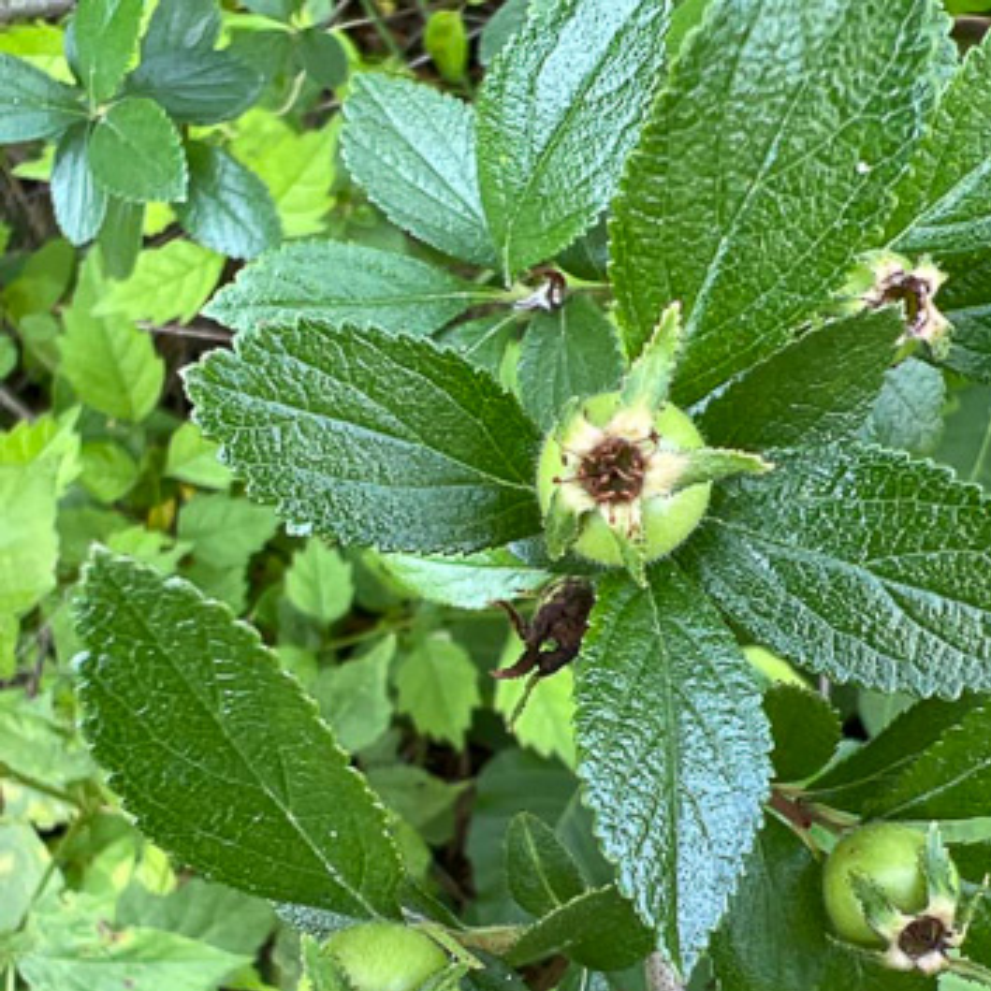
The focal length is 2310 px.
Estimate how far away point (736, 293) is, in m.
0.171
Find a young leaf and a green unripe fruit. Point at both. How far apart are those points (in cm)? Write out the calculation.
Young leaf: at (672, 753), depth ≈ 17.0 cm
Green unripe fruit: at (621, 481), depth ≈ 16.3 cm
Offset across the image ≈ 2.0 cm
Depth offset = 17.0 − 16.3 = 0.7 cm
Distance = √(offset across the image² + depth offset²) = √(2.0² + 0.7²) = 2.1 cm
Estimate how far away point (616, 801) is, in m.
0.167
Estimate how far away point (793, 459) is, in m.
0.174
